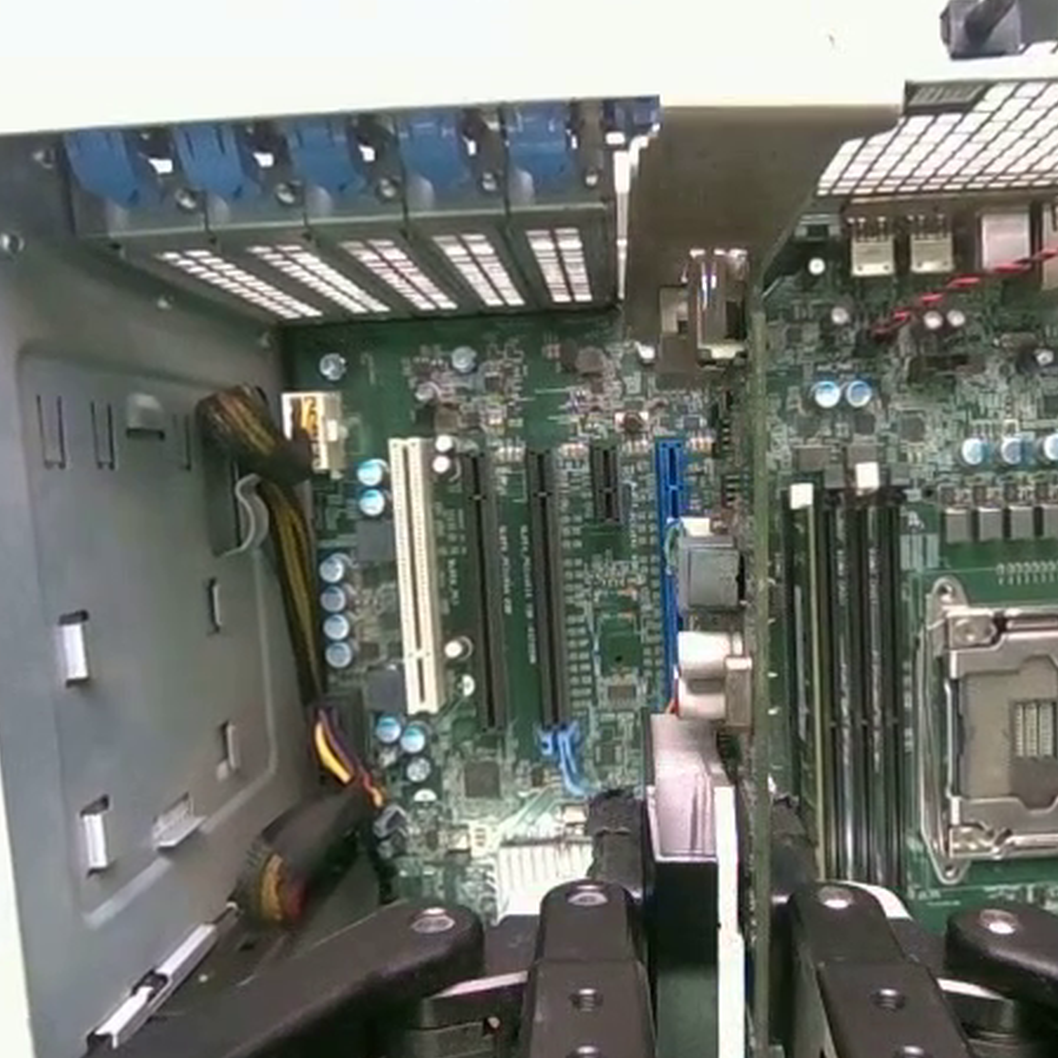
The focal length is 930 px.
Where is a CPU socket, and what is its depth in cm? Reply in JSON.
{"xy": [1030, 689], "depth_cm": 30.0}
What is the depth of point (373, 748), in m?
0.298
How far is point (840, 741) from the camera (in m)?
0.301
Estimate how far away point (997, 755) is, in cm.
30.2
